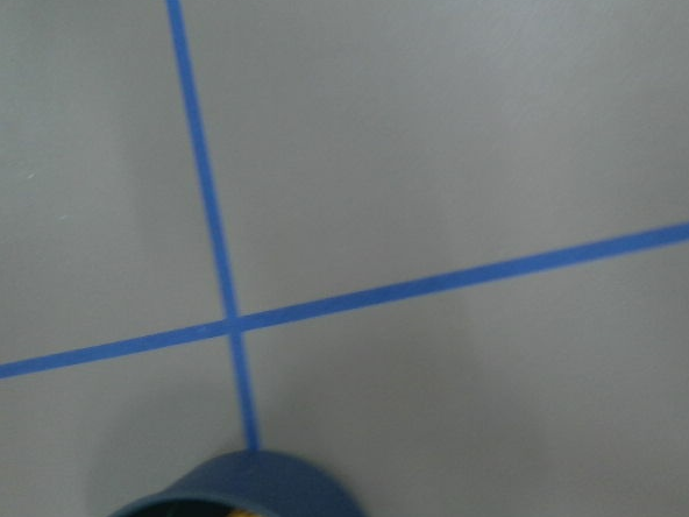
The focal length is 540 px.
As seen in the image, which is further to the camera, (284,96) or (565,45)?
(284,96)

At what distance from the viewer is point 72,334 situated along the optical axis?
0.374 metres

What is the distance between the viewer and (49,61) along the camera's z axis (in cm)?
38.1

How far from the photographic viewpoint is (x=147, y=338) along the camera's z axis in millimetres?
362

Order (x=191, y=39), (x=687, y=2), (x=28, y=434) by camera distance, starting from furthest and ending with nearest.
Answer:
(x=28, y=434) > (x=191, y=39) > (x=687, y=2)

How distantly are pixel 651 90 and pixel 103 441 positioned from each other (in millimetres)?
406

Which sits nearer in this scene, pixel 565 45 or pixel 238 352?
pixel 565 45

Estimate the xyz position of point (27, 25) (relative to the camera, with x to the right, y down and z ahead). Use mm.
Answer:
(-227, -167, 386)

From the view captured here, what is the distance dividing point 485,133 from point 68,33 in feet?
0.972

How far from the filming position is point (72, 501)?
0.373 meters

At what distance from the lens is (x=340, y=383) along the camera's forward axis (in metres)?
0.332

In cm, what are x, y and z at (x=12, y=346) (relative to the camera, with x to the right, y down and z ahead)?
(-23.7, 6.3, 38.5)

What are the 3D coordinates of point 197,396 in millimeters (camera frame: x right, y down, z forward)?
(-96, 90, 353)

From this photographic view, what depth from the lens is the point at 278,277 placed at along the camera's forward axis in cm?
34.1

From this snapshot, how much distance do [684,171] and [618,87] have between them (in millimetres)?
59

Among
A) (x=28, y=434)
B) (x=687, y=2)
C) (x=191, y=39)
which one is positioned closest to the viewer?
(x=687, y=2)

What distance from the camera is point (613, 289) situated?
0.298m

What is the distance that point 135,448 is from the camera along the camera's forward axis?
1.190 ft

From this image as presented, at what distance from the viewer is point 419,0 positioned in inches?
12.75

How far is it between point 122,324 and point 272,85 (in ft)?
0.617

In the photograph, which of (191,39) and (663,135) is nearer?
(663,135)

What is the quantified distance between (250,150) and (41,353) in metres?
0.207

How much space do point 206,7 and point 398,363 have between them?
0.858 feet
